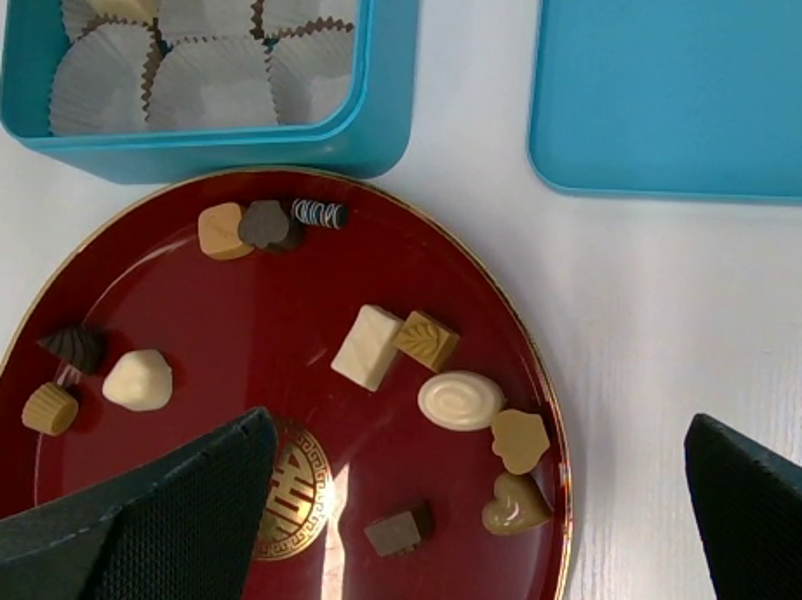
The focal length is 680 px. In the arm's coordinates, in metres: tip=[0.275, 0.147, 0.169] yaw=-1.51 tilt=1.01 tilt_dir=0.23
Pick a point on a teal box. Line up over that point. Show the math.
Teal box: at (360, 141)
Going straight down, the gripper lands at: (576, 427)
Error right in the image ≈ -0.088 m
Error up in the image ≈ 0.124 m
Image right, in the arm's axes = (cos(yaw), sin(yaw)) = (cos(-1.51), sin(-1.51)) = (0.061, -0.998)
Image up, in the arm's axes = (-sin(yaw), cos(yaw)) = (0.998, 0.061)
Move = error right × image right + error up × image up = -0.088 × (0.061, -0.998) + 0.124 × (0.998, 0.061) = (0.118, 0.095) m
Goal = tip + move = (0.275, 0.147) + (0.118, 0.095) = (0.393, 0.242) m
Distance to move = √(0.118² + 0.095²) = 0.151 m
Lined up to begin with (within 0.02 m)? 0.151 ≥ 0.02, so no
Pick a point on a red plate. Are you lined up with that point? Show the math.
Red plate: at (249, 331)
Going straight down, the gripper lands at: (576, 427)
Error right in the image ≈ -0.161 m
Error up in the image ≈ 0.047 m
Image right, in the arm's axes = (cos(yaw), sin(yaw)) = (cos(-1.51), sin(-1.51)) = (0.061, -0.998)
Image up, in the arm's axes = (-sin(yaw), cos(yaw)) = (0.998, 0.061)
Move = error right × image right + error up × image up = -0.161 × (0.061, -0.998) + 0.047 × (0.998, 0.061) = (0.037, 0.164) m
Goal = tip + move = (0.275, 0.147) + (0.037, 0.164) = (0.312, 0.311) m
Distance to move = √(0.037² + 0.164²) = 0.168 m
Lined up (within 0.02 m)? 0.168 ≥ 0.02, so no
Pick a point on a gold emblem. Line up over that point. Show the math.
Gold emblem: at (296, 515)
Going straight down, the gripper lands at: (576, 427)
Error right in the image ≈ -0.133 m
Error up in the image ≈ -0.043 m
Image right, in the arm's axes = (cos(yaw), sin(yaw)) = (cos(-1.51), sin(-1.51)) = (0.061, -0.998)
Image up, in the arm's axes = (-sin(yaw), cos(yaw)) = (0.998, 0.061)
Move = error right × image right + error up × image up = -0.133 × (0.061, -0.998) + (-0.043) × (0.998, 0.061) = (-0.051, 0.130) m
Goal = tip + move = (0.275, 0.147) + (-0.051, 0.130) = (0.224, 0.277) m
Distance to move = √((-0.051)² + 0.130²) = 0.140 m
Lined up to begin with (within 0.02 m)? 0.140 ≥ 0.02, so no
